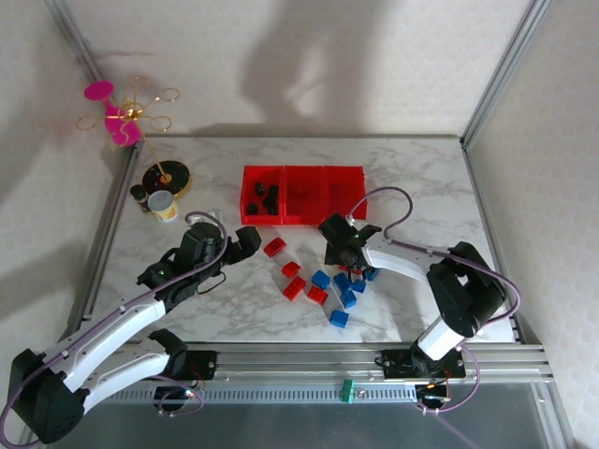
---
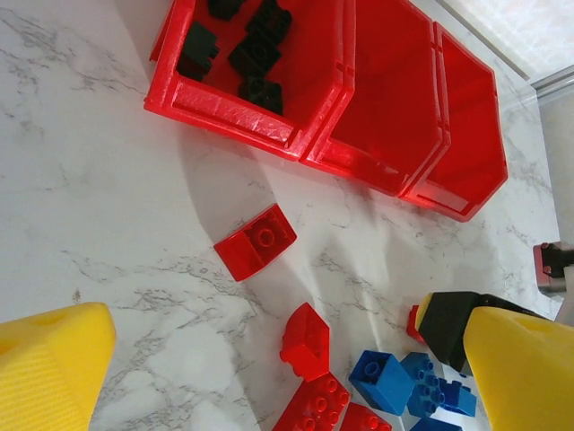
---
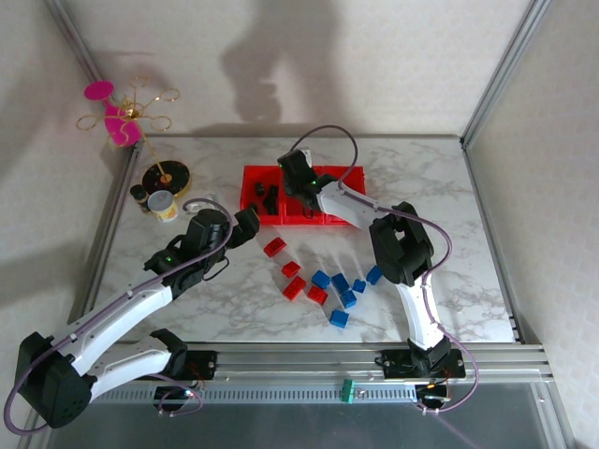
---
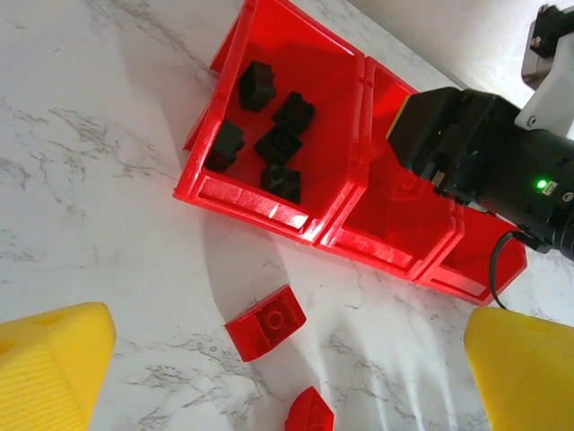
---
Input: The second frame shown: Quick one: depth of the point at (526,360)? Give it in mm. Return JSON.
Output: {"result_mm": 72}
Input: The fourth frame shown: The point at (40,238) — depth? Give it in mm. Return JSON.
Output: {"result_mm": 221}
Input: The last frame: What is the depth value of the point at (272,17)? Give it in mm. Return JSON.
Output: {"result_mm": 291}
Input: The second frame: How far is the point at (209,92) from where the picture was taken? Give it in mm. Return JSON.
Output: {"result_mm": 229}
